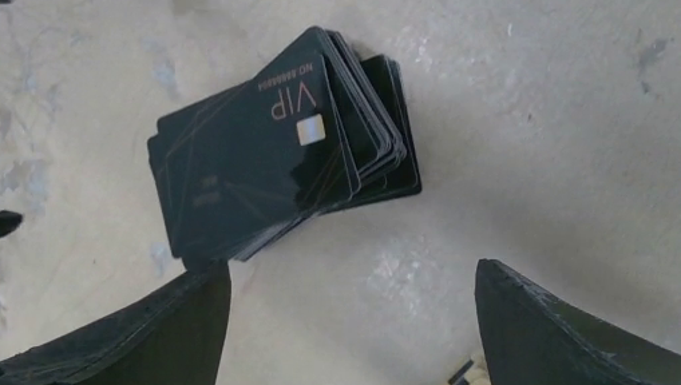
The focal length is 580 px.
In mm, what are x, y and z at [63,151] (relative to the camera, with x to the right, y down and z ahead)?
(-157, -23, 332)

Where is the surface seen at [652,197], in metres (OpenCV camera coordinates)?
(0.099, 0.001, 0.180)

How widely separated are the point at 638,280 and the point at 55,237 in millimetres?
302

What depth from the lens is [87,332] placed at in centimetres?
9.4

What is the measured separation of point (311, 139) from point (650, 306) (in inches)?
4.91

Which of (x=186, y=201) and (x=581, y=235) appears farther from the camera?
(x=186, y=201)

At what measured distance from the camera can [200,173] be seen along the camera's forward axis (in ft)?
0.76

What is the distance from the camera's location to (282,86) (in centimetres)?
21.1

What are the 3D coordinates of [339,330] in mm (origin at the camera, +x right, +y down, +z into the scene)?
(0, 57, 242)

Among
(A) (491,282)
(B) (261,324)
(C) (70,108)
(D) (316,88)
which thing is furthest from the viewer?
(C) (70,108)

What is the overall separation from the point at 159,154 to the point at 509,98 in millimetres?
142

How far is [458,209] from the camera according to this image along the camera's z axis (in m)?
0.21

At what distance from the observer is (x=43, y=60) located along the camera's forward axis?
1.111 feet

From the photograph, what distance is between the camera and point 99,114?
315 millimetres

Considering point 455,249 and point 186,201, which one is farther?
point 186,201

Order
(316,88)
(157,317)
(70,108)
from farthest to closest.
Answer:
(70,108) > (316,88) > (157,317)

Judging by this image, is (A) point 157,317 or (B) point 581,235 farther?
(B) point 581,235

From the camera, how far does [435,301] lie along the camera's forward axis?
0.22 m

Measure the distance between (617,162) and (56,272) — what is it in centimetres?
30.0

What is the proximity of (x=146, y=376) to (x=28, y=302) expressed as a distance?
31.0cm

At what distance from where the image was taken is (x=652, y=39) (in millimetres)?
178

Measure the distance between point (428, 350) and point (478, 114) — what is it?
3.59 inches

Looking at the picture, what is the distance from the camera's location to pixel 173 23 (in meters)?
0.28
